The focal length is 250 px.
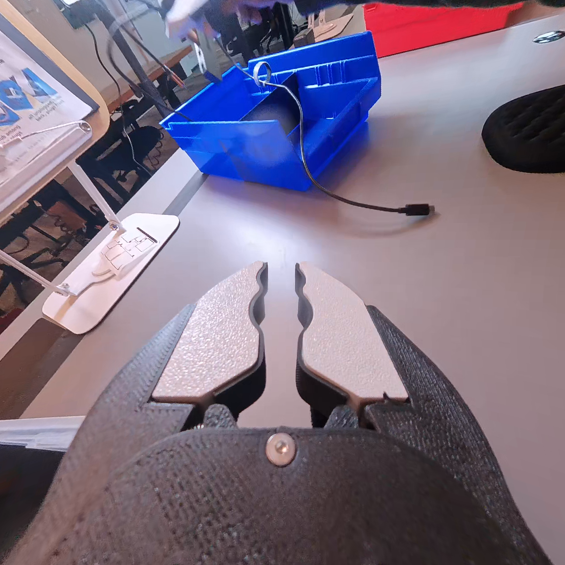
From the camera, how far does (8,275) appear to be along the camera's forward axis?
1864 mm

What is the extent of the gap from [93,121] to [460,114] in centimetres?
49.9

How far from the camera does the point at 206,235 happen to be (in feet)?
1.207

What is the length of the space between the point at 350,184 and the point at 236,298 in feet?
0.940

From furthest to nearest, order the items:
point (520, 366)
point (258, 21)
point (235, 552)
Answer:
point (258, 21)
point (520, 366)
point (235, 552)

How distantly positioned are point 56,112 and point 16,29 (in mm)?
92

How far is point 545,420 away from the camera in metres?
0.146

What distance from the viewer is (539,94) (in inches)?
10.66

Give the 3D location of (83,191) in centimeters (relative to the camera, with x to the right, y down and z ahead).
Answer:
(-151.5, -69.5, 185.8)

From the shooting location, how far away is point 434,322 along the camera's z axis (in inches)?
7.75

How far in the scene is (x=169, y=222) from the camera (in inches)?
16.47

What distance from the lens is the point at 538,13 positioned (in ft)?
1.503

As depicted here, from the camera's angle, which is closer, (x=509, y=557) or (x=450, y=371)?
(x=509, y=557)

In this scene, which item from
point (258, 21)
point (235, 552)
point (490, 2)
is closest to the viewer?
point (235, 552)

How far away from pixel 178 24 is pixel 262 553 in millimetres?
469

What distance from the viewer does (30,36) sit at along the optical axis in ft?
0.950

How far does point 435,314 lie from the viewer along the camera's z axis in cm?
19.9

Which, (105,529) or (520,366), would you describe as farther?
(520,366)

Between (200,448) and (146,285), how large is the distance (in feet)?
1.140

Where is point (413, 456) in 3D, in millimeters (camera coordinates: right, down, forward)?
(26, 35, 49)

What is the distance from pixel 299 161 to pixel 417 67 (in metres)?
0.363

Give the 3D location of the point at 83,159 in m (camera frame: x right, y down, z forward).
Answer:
(-1.037, -0.643, 1.273)

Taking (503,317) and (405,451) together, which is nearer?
(405,451)
